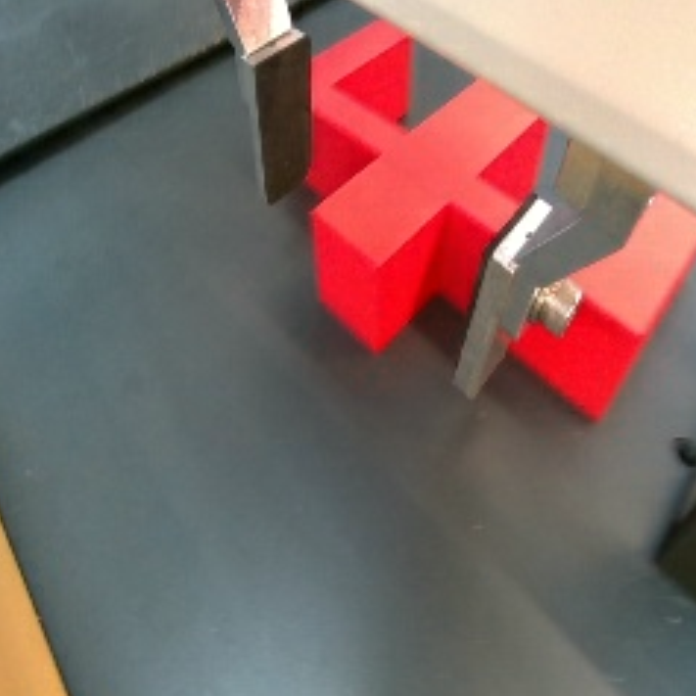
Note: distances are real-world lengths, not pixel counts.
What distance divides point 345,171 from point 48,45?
161 millimetres

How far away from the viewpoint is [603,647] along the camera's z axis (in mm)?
110

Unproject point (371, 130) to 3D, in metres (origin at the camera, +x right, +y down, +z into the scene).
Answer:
(0.009, -0.061, 0.171)

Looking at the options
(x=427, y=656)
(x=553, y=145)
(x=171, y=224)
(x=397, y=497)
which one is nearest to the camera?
(x=427, y=656)

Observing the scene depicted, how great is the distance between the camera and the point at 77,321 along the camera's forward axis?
0.556 ft

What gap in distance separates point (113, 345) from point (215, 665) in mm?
95

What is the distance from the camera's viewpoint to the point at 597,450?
13.6 centimetres

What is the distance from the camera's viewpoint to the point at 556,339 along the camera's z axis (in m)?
0.140

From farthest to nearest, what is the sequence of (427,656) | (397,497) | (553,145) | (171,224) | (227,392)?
(553,145)
(171,224)
(227,392)
(397,497)
(427,656)

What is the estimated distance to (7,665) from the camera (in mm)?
86

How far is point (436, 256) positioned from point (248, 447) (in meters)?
0.079

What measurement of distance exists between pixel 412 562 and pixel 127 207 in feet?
0.550

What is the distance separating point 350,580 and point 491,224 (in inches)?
3.49

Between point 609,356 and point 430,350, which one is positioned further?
point 430,350

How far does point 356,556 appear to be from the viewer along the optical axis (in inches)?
4.83

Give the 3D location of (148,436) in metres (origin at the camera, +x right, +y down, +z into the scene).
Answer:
(-0.063, 0.021, 0.143)

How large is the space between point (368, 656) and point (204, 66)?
0.256 meters

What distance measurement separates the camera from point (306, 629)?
0.114 meters

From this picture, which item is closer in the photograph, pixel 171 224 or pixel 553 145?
pixel 171 224

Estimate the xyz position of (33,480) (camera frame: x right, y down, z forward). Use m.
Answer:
(-0.096, 0.030, 0.137)

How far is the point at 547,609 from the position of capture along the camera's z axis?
0.376 feet

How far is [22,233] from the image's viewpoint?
19.7 centimetres

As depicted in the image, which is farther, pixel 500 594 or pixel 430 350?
pixel 430 350
